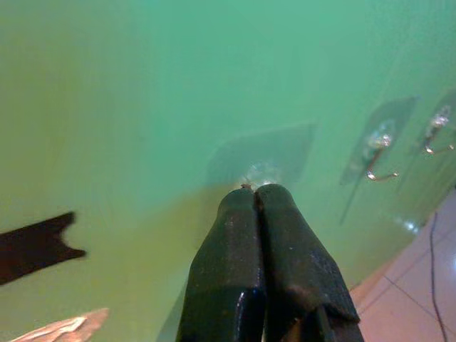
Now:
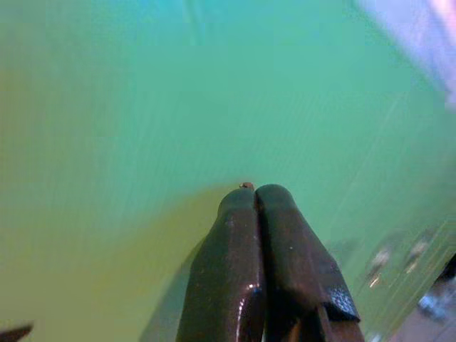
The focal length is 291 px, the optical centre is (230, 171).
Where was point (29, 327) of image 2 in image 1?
[70, 216]
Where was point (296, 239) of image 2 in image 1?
on the gripper
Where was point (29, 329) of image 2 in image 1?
[71, 218]
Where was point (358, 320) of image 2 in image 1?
on the gripper
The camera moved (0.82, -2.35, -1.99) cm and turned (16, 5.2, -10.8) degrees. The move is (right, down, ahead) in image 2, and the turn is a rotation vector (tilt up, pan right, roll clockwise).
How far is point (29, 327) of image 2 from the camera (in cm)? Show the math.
In image 1: (70, 216)
Lens distortion: small
Corrected for the turn = (70, 216) rotated by (-16, -5.2, 10.8) degrees = (5, 271)
Shift in y = 271 - 327 = -56 px
Pixels from centre = 271 - 171 = 100 px
Depth = (focal length * move down - pixels from centre * move ahead) / shift = (291 * (-2.35) - 100 * (-1.99)) / (-56) = (-683.85 - (-199)) / (-56) = -484.85 / (-56) = 8.7 cm
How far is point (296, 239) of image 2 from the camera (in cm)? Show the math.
In image 1: it moves with the camera, so can't triangulate
Depth by eye ~ 6.7 cm
